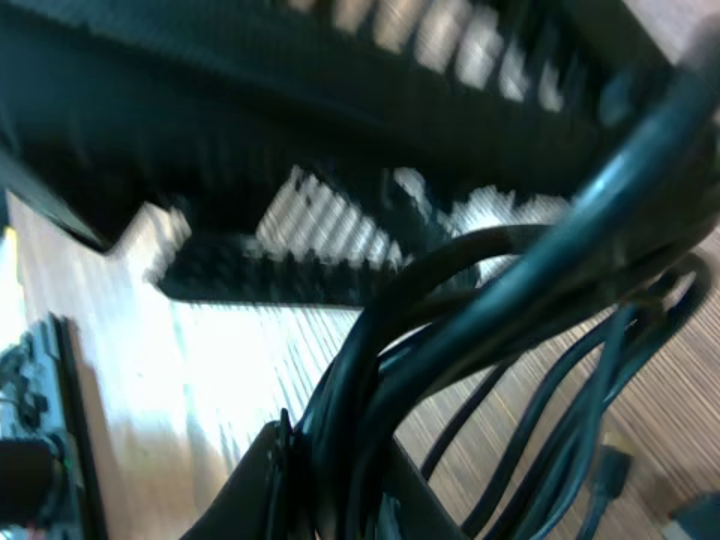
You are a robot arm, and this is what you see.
### Is the spot at x=213, y=380 nearer to the camera than the spot at x=128, y=302, or the other way round?
The spot at x=213, y=380, by the look of it.

### Guess how far the spot at x=717, y=240 is from the lens.
The camera is 0.277 meters from the spot at x=717, y=240.

### Depth reading at the spot at x=93, y=495?
Around 0.367 meters.

### Depth reading at the spot at x=282, y=344?
Approximately 0.354 meters.

### What distance is the spot at x=671, y=476 from the camera at?
About 0.249 meters.

### The spot at x=671, y=476 is how far from the spot at x=93, y=495?
I get 0.389 meters.

